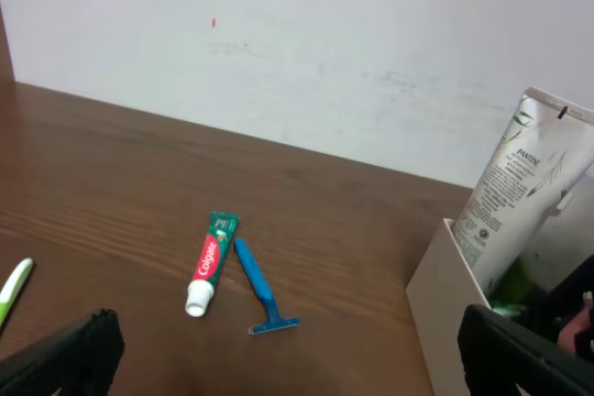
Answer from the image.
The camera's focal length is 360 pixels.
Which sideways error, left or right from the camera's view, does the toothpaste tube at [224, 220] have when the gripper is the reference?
left
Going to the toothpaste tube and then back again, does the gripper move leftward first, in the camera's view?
yes
